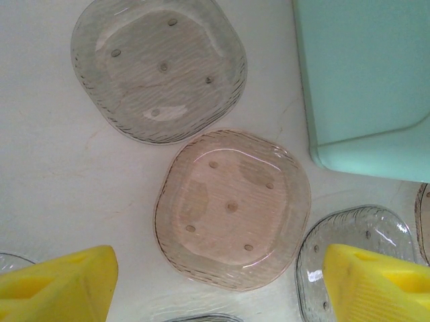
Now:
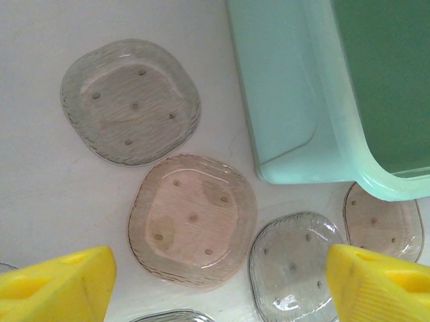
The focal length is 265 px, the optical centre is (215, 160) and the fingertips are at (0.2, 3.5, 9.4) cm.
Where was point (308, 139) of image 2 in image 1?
[409, 124]
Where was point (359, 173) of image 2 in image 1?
out of view
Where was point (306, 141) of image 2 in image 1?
[403, 126]
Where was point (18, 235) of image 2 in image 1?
[32, 222]
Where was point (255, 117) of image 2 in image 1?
[317, 84]
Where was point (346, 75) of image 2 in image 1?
out of view
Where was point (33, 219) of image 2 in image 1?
[48, 203]
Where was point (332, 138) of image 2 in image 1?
out of view
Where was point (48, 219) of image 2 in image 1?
[64, 204]
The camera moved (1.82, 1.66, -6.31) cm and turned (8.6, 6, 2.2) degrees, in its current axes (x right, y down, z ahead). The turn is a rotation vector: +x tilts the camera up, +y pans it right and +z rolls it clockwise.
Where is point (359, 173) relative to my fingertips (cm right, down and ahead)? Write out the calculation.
In image 1: out of view, so can't triangulate
Depth ≈ 16.7 cm
Right of the camera = (x − centre x) × depth / focal length = (359 − 215) × 16.7 / 265 = 9.1 cm
Down from the camera = (y − centre y) × depth / focal length = (173 − 160) × 16.7 / 265 = 0.8 cm
Offset = (right, down, depth) − fingertips = (9.1, 0.8, 16.7) − (0.2, 3.5, 9.4) = (8.9, -2.7, 7.3) cm
Is that point where the fingertips would close? no
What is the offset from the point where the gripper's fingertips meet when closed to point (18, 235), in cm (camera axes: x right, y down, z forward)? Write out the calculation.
In image 1: (32, 222)
Lens distortion: small
With the camera's turn undone = (32, 222) rotated by (-8.6, -6, -2.2) degrees = (-20, 282)
Shift in y = 282 − 235 = 47 px
Pixels from centre = 282 − 160 = 122 px
Depth = (focal length × move down − pixels from centre × move ahead) / shift = (265 × 1.66 − 122 × (-6.31)) / 47 = (439.9 − (-769.82)) / 47 = 1209.72 / 47 = 25.7 cm
Right of the camera ≈ -19.4 cm
Down from the camera ≈ 7.4 cm
Offset = (right, down, depth) − fingertips = (-19.4, 7.4, 25.7) − (0.2, 3.5, 9.4) = (-19.6, 3.9, 16.3) cm
Is that point where the fingertips would close? no
